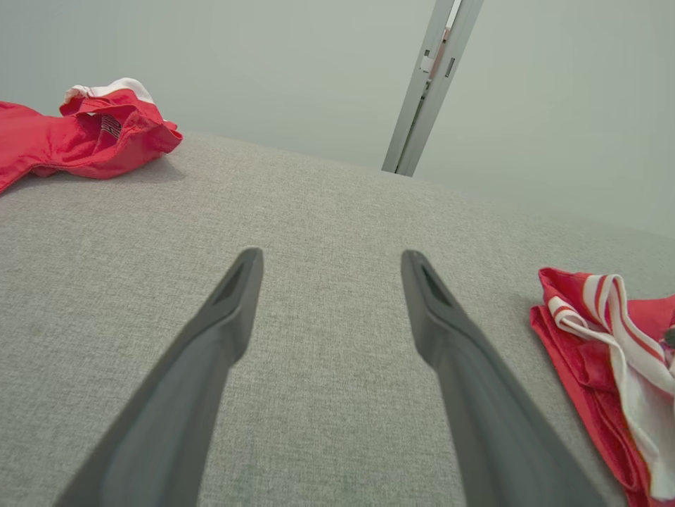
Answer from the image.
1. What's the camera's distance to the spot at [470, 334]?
7.7 cm.
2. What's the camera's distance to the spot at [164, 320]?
20.8 cm.
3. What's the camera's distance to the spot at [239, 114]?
71.6 cm.
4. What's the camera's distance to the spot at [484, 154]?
77.5 cm.
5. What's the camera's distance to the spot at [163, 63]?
65.2 cm.
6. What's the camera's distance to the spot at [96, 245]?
23.9 cm.
